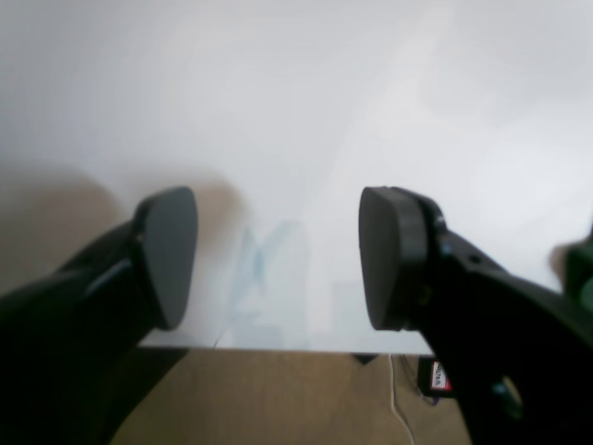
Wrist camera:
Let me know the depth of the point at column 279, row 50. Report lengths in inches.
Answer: 6.5 in
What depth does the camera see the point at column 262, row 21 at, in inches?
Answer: 6.4 in
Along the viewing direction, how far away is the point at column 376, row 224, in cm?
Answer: 9.2 cm
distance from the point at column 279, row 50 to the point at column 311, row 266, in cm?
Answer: 10.9 cm
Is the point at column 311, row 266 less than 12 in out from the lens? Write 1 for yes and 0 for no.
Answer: 1
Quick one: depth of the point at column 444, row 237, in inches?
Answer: 3.0 in
